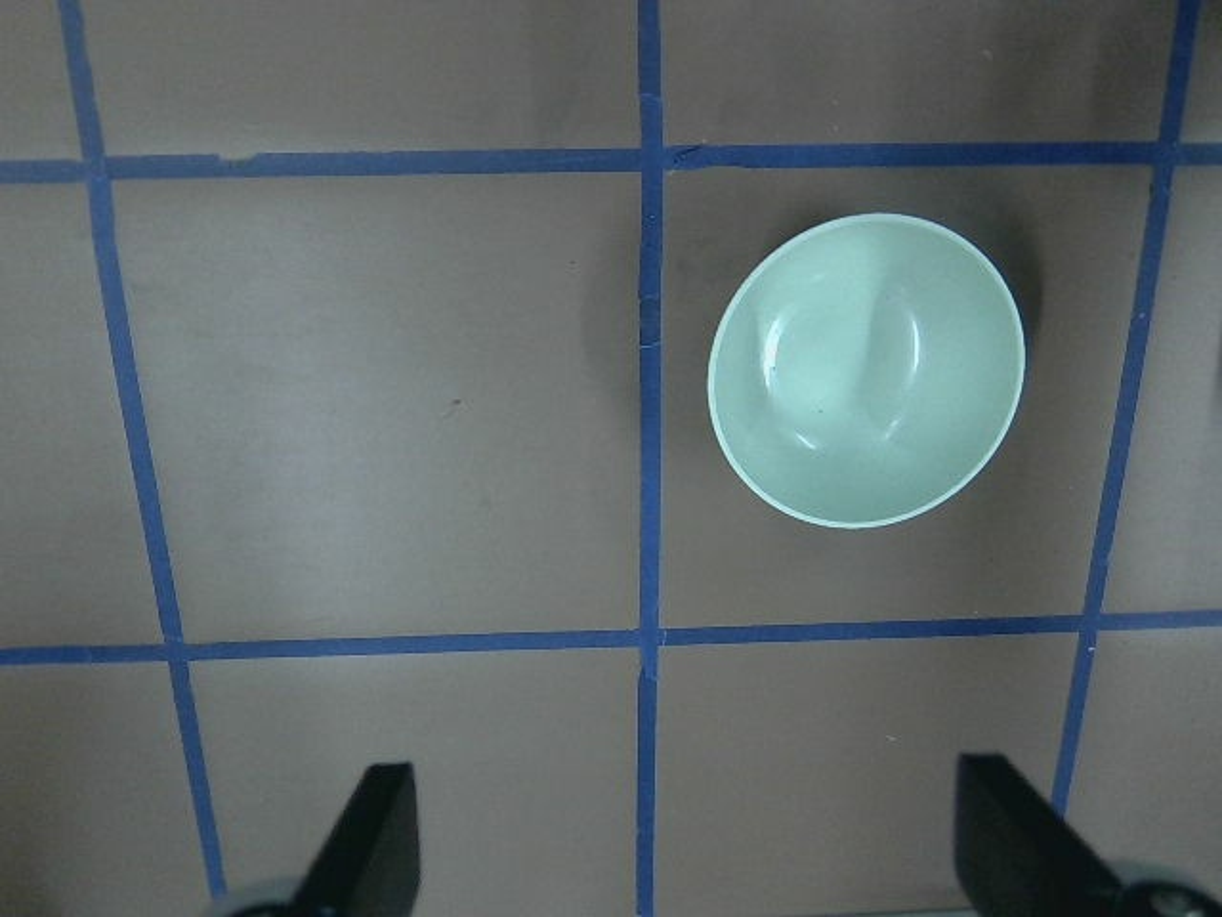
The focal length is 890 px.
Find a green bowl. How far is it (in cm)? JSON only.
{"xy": [869, 369], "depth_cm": 42.6}
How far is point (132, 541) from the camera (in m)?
0.443
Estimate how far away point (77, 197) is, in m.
0.392
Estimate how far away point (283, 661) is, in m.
0.467
